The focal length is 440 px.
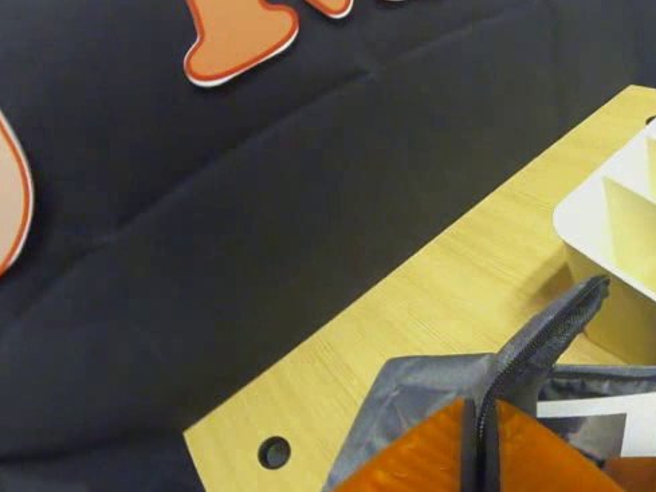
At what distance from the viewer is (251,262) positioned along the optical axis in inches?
20.33

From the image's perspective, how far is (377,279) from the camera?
0.632 metres

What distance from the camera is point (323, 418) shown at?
518 millimetres

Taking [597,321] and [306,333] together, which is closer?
[597,321]

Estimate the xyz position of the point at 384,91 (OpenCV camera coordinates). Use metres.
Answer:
(0.057, -0.205, 0.472)

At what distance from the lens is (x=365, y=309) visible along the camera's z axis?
0.616 metres

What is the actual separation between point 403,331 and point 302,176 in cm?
26.2

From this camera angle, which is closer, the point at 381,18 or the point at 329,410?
the point at 381,18

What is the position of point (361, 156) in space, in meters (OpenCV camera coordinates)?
(0.037, -0.123, 0.508)

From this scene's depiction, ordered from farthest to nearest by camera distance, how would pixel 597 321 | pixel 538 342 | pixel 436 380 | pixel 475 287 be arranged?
1. pixel 475 287
2. pixel 436 380
3. pixel 597 321
4. pixel 538 342

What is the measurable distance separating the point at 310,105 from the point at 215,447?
0.548 m

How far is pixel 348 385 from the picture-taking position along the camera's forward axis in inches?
21.12

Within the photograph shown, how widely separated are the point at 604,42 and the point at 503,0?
30.3 cm

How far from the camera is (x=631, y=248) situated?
0.357 m

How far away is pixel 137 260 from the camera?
0.443 metres

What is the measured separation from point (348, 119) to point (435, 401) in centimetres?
36.7

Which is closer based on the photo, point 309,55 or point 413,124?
point 309,55

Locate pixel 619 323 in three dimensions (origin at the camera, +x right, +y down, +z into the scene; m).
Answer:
(0.262, 0.087, 0.322)

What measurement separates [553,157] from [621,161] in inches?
13.54

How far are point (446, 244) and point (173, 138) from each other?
0.424 meters

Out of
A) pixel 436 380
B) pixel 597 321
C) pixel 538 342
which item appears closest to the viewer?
pixel 538 342

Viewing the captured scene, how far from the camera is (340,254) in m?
0.575

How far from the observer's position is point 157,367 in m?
0.526
